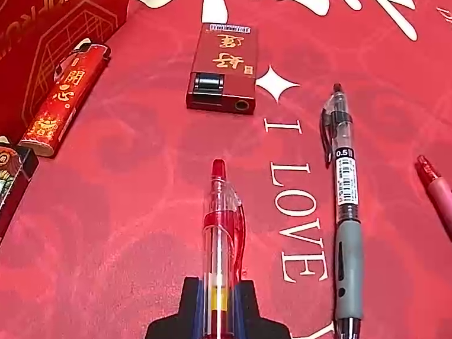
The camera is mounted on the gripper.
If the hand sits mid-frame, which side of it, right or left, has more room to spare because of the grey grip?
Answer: left
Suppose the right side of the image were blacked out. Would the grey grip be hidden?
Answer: yes
